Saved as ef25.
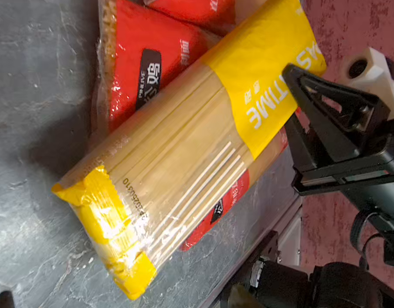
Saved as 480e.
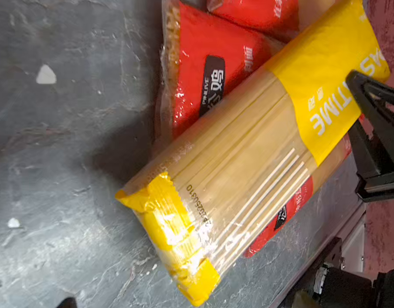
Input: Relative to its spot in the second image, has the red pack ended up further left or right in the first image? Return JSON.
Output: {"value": "left"}
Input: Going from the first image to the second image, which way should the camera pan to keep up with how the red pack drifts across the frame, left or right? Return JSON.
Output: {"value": "right"}
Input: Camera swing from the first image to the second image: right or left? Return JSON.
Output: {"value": "left"}
